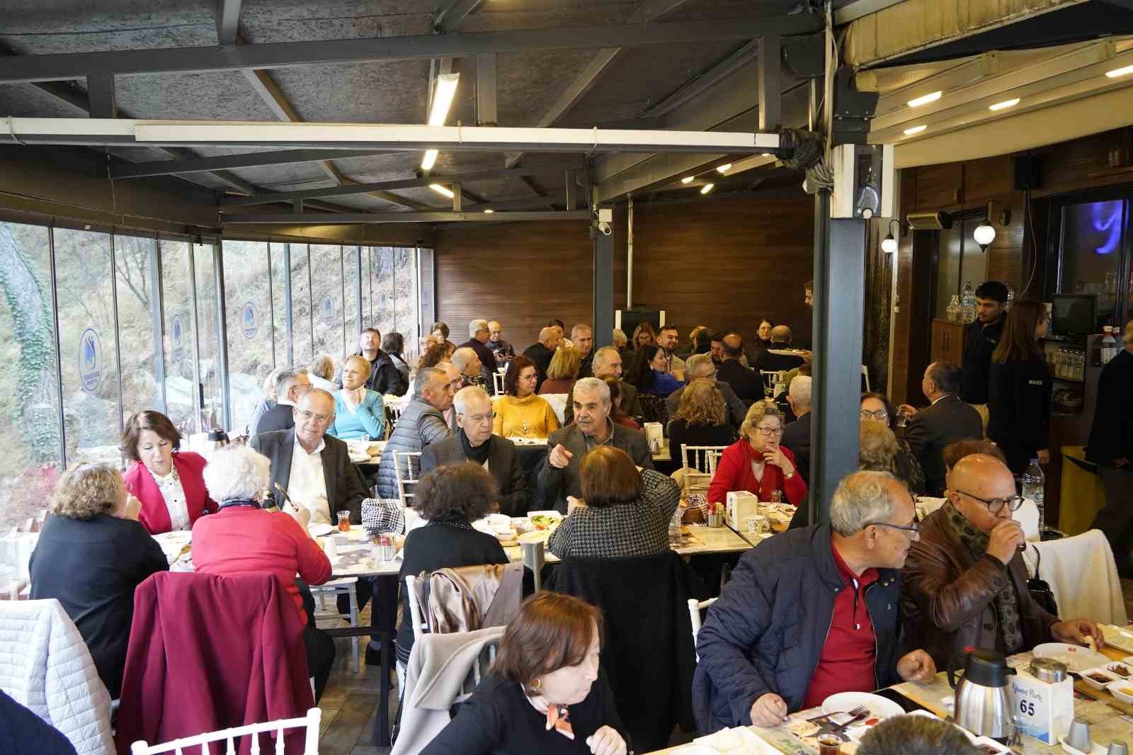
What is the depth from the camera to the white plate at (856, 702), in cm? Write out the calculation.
Opposite edges: (822, 703), (905, 712)
True span parallel to the image plane ≈ 24.7 cm
Apparent span = √((905 - 822)² + (712 - 703)²) = 83 px
Focal length ≈ 880 px
Distance from the camera = focal length · true span / apparent span = 880 · 24.7 / 83 = 261.9 cm
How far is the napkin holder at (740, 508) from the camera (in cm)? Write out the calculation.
Opposite edges: (741, 490), (741, 531)
True span parallel to the image plane ≈ 21.1 cm
Apparent span = 531 - 490 = 41 px
Distance from the camera = focal length · true span / apparent span = 880 · 21.1 / 41 = 452.9 cm
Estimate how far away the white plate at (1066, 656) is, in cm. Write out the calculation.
Opposite edges: (1033, 649), (1106, 664)
True span parallel to the image plane ≈ 25.6 cm
Apparent span = √((1106 - 1033)² + (664 - 649)²) = 75 px
Distance from the camera = focal length · true span / apparent span = 880 · 25.6 / 75 = 300.4 cm
